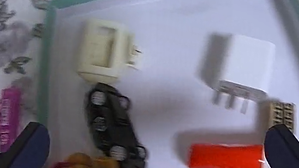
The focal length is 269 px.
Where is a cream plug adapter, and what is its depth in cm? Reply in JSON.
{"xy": [102, 55], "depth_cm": 21.7}
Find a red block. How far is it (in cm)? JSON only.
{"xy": [226, 157], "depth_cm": 16.1}
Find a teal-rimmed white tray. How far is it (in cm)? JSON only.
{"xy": [53, 70], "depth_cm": 23.8}
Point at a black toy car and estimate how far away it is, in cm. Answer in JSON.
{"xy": [115, 125], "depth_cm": 18.4}
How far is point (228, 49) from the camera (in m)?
0.200
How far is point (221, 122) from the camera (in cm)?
20.0
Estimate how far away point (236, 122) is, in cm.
19.8
